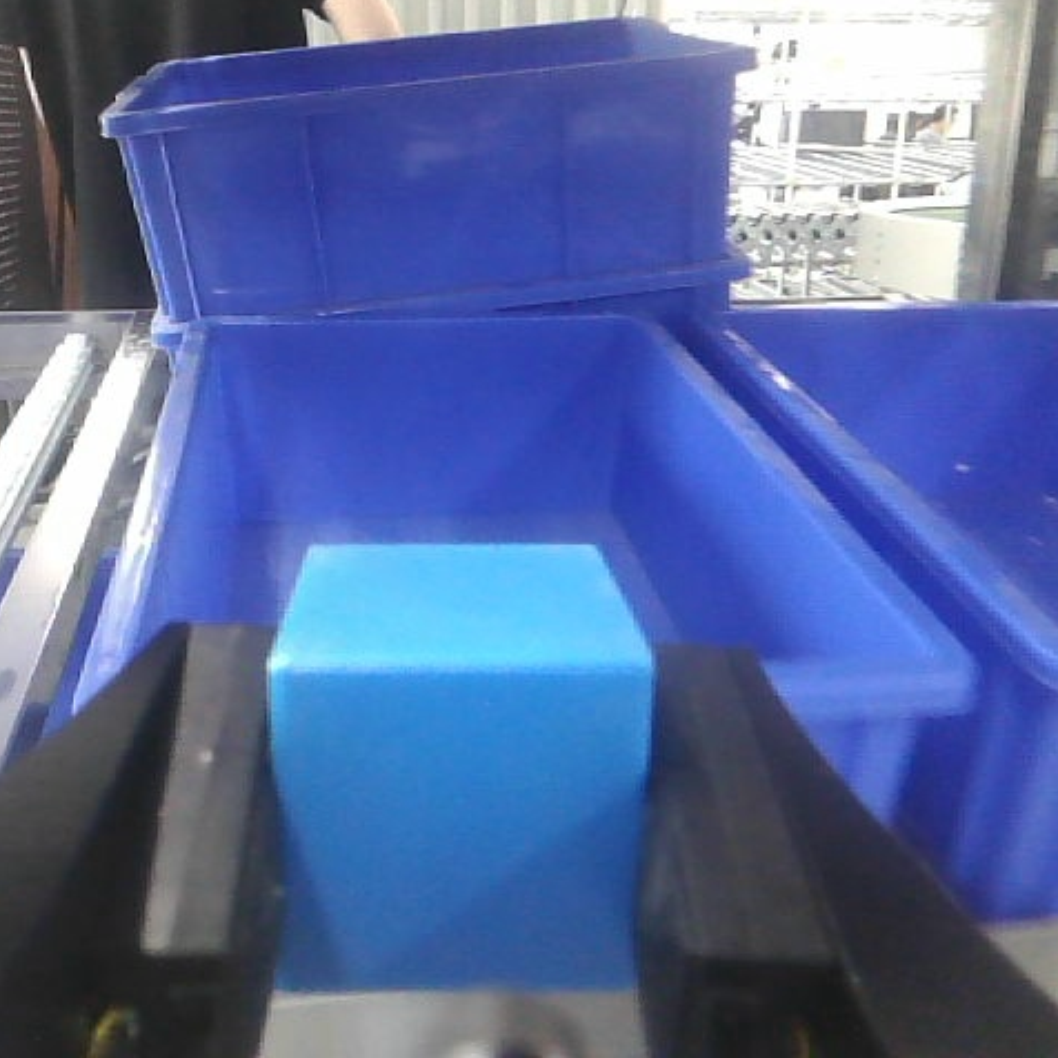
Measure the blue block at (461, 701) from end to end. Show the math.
Actual span ≈ 4.4 cm
Edges: (461, 545), (461, 985)
Span in pixels = 985 - 545 = 440 px
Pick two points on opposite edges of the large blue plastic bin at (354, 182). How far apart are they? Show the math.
Actual span ≈ 41.3 cm
Edges: (137, 203), (728, 148)
Span in pixels = sqrt((728 - 137)^2 + (203 - 148)^2) = 594 px
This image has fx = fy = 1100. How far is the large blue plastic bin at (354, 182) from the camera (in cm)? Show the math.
Distance from the camera = focal length * actual span / span in pixels = 1100 * 41.3 / 594 = 76.5 cm
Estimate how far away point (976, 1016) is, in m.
0.07
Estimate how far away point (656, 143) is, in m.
0.78
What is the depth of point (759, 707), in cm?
10.2
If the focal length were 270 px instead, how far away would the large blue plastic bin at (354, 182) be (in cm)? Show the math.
Distance from the camera = focal length * actual span / span in pixels = 270 * 41.3 / 594 = 18.8 cm
